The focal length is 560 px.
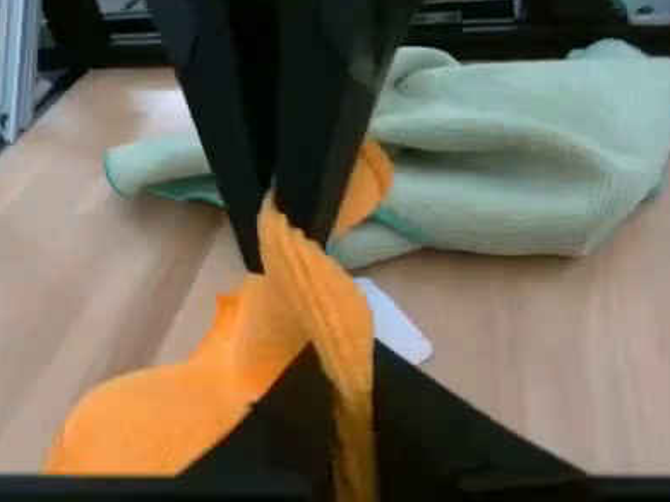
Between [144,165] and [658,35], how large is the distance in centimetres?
32.2

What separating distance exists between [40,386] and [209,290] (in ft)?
0.264

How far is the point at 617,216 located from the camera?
0.236 meters

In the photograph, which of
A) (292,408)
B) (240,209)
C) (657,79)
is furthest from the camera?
(657,79)

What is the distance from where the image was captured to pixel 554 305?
8.96 inches

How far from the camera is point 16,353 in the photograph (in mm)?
229

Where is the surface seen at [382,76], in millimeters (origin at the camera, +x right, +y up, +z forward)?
(8, 32, 103)

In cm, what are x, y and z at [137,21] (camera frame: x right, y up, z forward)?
(-16.3, 18.9, 44.6)

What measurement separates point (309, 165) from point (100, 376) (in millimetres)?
167

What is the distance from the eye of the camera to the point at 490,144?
0.253 meters

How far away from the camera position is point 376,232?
0.247 meters

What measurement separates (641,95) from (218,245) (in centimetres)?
21.3

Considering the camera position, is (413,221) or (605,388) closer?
(605,388)

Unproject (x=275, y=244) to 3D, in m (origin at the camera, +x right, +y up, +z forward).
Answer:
(-0.011, 0.001, 0.096)

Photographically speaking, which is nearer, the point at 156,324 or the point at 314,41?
the point at 314,41

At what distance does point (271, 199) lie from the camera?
3.83 inches

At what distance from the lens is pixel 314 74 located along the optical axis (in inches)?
3.47

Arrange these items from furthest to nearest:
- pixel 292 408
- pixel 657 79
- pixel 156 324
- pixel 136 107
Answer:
pixel 136 107
pixel 657 79
pixel 156 324
pixel 292 408

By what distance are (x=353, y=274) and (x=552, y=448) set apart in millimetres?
104

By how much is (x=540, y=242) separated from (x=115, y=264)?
0.644ft

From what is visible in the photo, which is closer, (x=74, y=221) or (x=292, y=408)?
(x=292, y=408)

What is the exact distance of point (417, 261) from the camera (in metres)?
0.252

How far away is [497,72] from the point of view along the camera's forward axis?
28.3 centimetres
